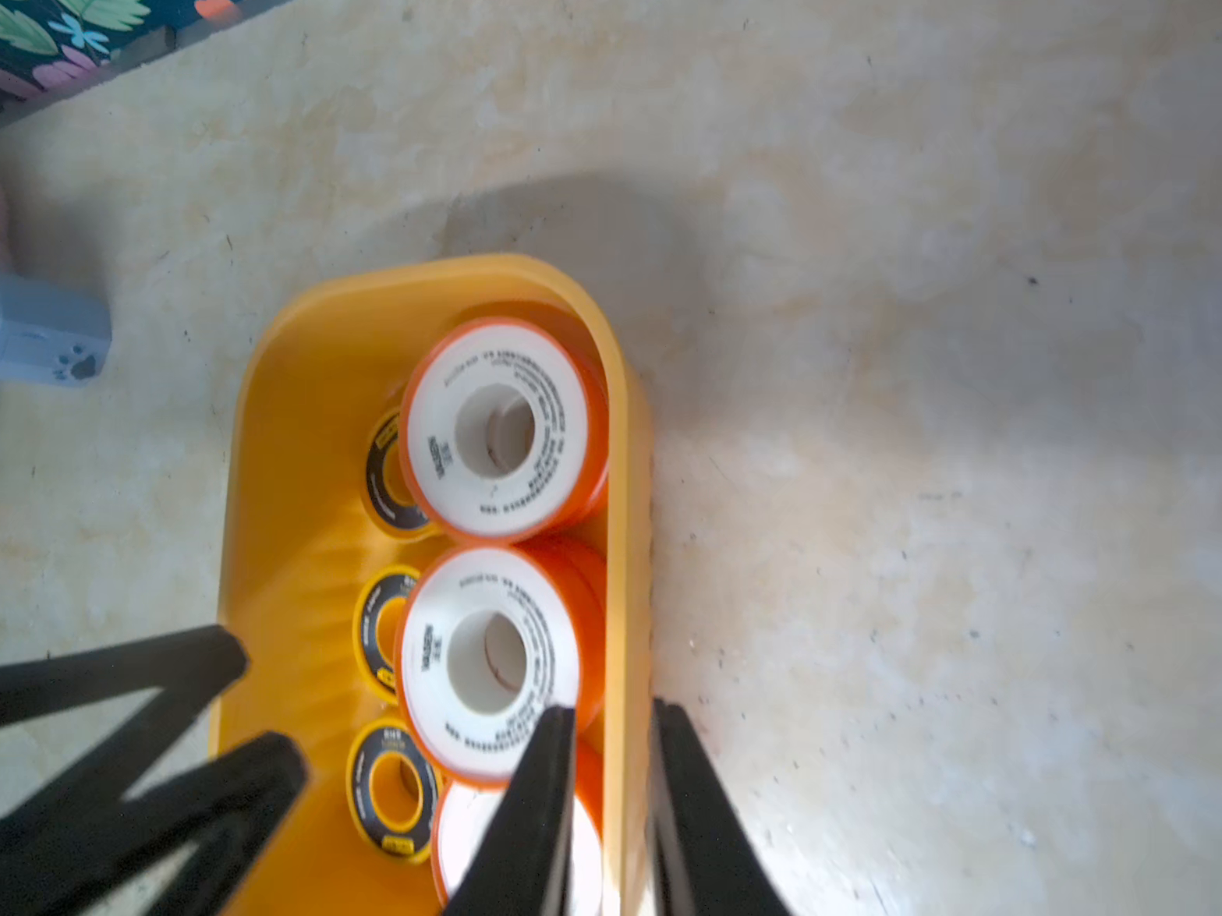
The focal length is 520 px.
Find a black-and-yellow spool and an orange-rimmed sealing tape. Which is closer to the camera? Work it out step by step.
Black-and-yellow spool: pixel (394, 511), depth ≈ 22.9 cm
Orange-rimmed sealing tape: pixel (503, 404), depth ≈ 19.0 cm
Comparison: 19.0 < 22.9
Answer: orange-rimmed sealing tape
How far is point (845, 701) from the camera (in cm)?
17.8
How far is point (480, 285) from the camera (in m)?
0.175
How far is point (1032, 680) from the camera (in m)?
0.160
